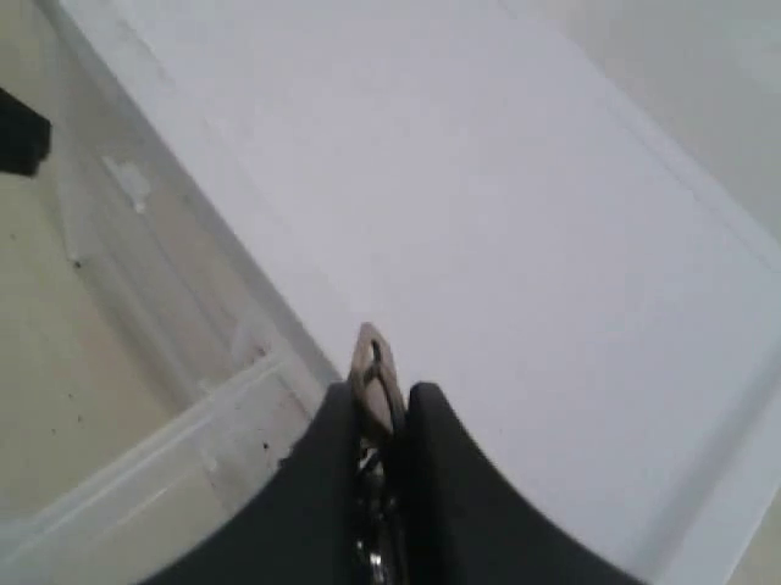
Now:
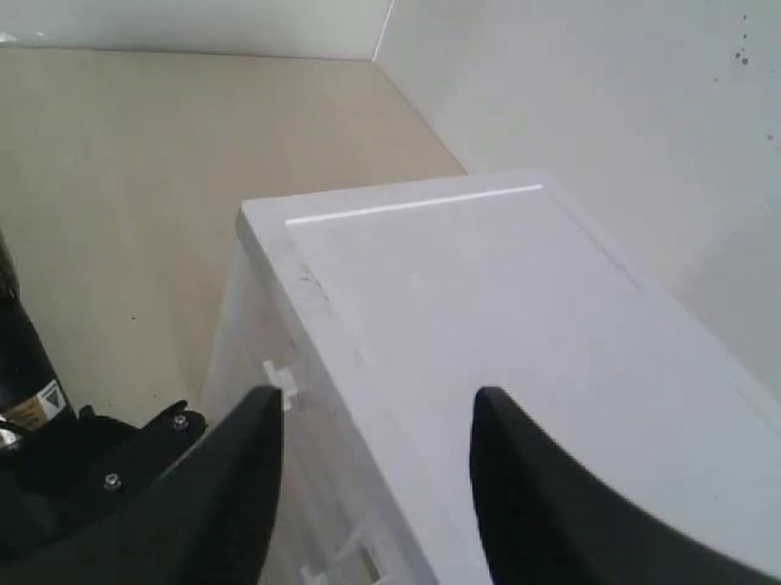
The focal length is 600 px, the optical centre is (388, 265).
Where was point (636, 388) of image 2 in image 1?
[529, 150]
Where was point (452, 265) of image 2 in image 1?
[317, 31]
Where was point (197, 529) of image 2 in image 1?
on the gripper
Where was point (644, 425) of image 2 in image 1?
[539, 186]
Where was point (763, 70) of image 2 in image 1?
out of view
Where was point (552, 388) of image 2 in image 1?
[440, 157]
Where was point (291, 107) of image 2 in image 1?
out of view
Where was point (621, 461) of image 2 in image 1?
[515, 222]
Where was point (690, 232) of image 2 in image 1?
[586, 0]
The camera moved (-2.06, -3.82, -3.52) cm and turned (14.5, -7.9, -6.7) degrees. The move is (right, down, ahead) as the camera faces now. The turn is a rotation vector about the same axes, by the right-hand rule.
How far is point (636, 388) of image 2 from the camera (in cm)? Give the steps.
Match in image 1: (529, 150)
Lens distortion: small
Without the rotation = (529, 150) rotated by (-14.5, 7.9, 6.7) degrees = (622, 324)
Shift in y = 324 - 388 = -64 px
Pixels from centre = 324 - 265 = 59 px
Depth = (focal length · move down - pixels from centre · move ahead) / shift = (600 · (-3.82) - 59 · (-3.52)) / (-64) = (-2292 - (-207.68)) / (-64) = -2084.32 / (-64) = 32.6 cm
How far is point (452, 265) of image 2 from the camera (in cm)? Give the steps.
Match in image 1: (317, 31)
Lens distortion: small
Without the rotation = (317, 31) rotated by (-14.5, 7.9, 6.7) degrees = (419, 192)
Shift in y = 192 - 265 = -73 px
Pixels from centre = 192 - 265 = -73 px
Depth = (focal length · move down - pixels from centre · move ahead) / shift = (600 · (-3.82) - (-73) · (-3.52)) / (-73) = (-2292 - 256.96) / (-73) = -2548.96 / (-73) = 34.9 cm
